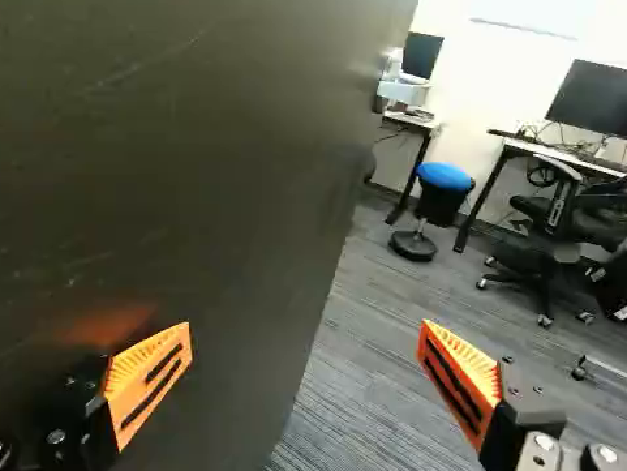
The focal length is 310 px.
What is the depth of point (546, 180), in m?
2.167
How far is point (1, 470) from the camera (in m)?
0.094
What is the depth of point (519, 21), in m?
2.042
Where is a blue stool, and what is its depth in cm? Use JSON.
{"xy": [446, 185], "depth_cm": 173.2}
